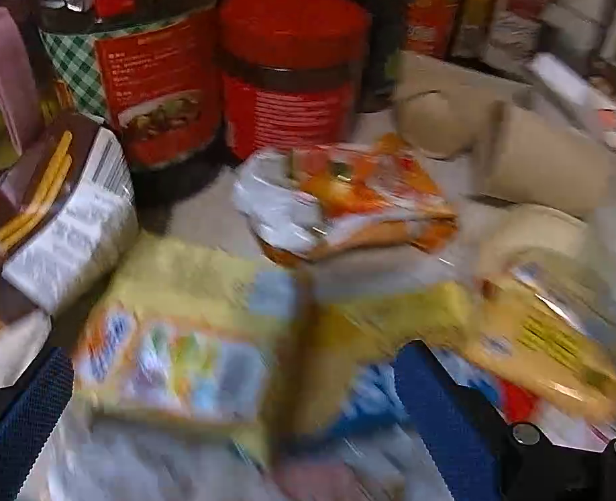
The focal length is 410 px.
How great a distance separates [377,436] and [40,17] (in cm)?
23.7

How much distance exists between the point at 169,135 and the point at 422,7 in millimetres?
243

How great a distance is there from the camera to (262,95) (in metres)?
0.198

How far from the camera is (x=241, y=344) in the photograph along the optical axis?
0.158 m

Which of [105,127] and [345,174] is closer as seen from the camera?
[105,127]

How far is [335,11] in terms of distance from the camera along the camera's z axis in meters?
0.199

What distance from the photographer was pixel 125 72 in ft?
0.522

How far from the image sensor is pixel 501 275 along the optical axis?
19.5 centimetres

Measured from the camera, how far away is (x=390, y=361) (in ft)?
0.594

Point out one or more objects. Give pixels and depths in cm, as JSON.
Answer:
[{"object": "brown biscuit box", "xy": [19, 230], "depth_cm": 14.9}, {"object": "orange packet", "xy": [353, 196], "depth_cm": 21.8}, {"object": "yellow wrapper", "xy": [193, 337], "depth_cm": 15.7}, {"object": "red-lidded jar", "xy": [292, 68], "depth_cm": 18.7}]

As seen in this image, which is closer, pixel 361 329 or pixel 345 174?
pixel 361 329

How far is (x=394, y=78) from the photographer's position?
1.013 feet

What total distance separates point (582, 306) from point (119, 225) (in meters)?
0.232

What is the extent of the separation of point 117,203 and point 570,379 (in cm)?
21.5

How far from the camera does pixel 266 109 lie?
20.3cm

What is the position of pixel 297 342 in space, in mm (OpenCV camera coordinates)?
(-4, 39, 171)

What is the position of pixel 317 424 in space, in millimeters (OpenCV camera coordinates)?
(6, 71, 161)

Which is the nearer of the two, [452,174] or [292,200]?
[292,200]
